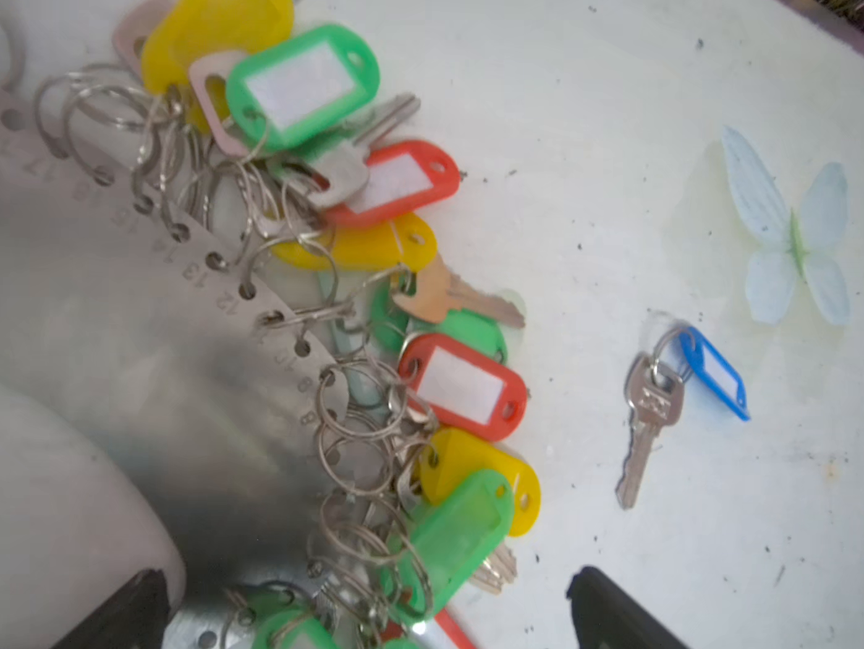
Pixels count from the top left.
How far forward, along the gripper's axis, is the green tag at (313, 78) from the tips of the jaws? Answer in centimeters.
7.1 cm
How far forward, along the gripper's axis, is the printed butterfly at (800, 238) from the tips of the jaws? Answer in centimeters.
14.3 cm
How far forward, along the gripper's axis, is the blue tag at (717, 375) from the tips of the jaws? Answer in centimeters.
8.5 cm
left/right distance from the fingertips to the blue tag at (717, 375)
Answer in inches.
right 5.6 in
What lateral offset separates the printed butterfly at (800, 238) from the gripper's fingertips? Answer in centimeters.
right 21.3 cm
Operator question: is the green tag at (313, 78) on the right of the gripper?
no
